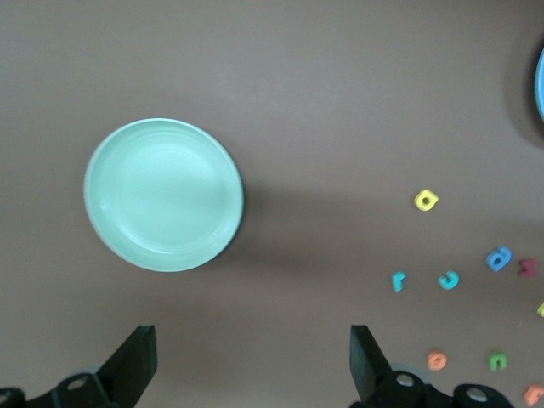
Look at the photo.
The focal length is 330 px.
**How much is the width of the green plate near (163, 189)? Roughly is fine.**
The green plate near (163, 189): about 20 cm.

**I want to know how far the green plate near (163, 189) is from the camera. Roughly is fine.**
Somewhere near 43 cm.

